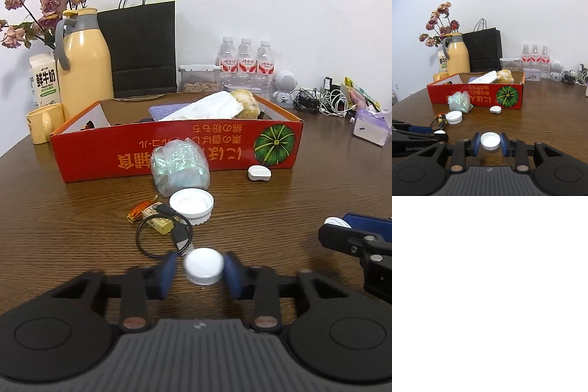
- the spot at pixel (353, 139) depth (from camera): 44.5 centimetres
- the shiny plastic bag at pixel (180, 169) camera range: 21.7 centimetres
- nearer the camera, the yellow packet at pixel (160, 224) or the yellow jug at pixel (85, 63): the yellow packet
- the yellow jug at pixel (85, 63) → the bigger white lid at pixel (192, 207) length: 44.3 centimetres
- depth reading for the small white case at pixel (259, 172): 26.4 centimetres
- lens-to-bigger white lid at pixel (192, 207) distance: 20.3 centimetres
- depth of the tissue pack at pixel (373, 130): 42.7 centimetres
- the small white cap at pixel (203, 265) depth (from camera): 15.7 centimetres
